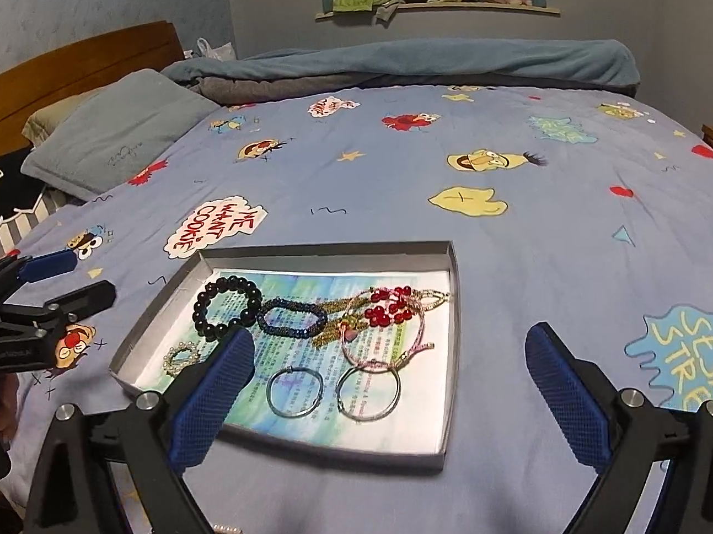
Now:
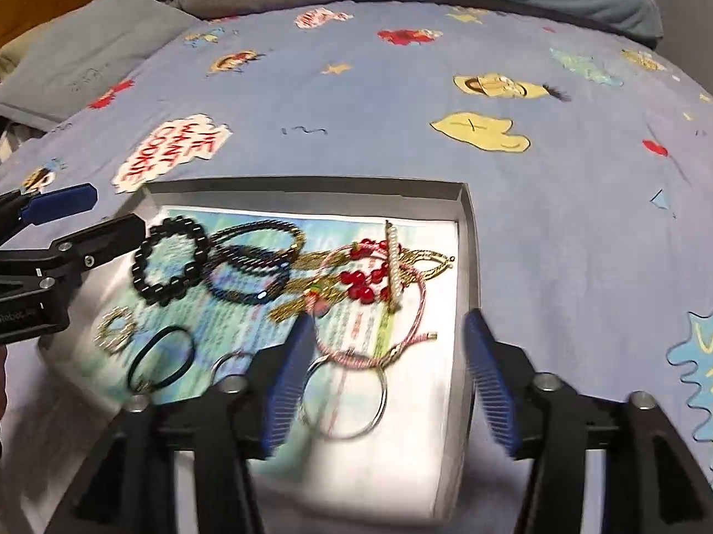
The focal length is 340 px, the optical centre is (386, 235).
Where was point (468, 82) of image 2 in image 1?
[459, 160]
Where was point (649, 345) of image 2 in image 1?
[608, 343]
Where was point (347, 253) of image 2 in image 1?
[368, 297]
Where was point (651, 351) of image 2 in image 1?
[610, 348]
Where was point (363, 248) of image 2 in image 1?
[381, 293]
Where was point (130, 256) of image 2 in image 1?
[188, 306]
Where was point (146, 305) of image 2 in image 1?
[208, 341]
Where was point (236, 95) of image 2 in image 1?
[266, 180]
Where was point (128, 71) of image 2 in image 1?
[160, 152]
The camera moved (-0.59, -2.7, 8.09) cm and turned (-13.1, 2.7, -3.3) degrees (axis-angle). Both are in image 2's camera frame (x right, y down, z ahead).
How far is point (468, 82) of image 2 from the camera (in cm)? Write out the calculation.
Same point in image 1: (459, 160)
Lens distortion: too large to triangulate
Estimated depth ≈ 41.3 cm
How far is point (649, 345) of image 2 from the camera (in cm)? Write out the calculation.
Same point in image 1: (608, 343)
Lens distortion: too large to triangulate
Estimated depth ≈ 15.8 cm
